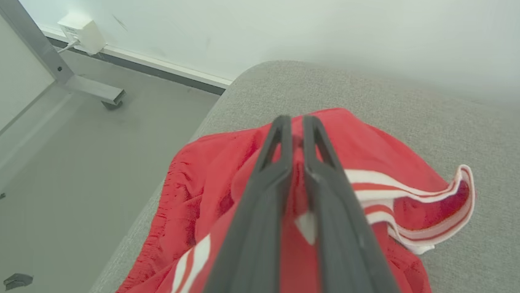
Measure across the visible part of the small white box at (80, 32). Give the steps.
Physical span ≈ 11.2 cm
Endpoints: (70, 13), (93, 54)
Apparent span = √((93 - 70)² + (54 - 13)²) = 47 px
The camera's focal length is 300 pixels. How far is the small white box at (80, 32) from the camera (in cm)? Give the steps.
Distance from the camera = focal length × physical span / apparent span = 300 × 11.2 / 47 = 71.5 cm
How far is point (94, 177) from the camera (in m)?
0.674
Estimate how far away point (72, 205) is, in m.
0.635
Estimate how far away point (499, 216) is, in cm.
28.3
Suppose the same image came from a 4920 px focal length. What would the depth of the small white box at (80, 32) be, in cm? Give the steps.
Distance from the camera = focal length × physical span / apparent span = 4920 × 11.2 / 47 = 1172.4 cm
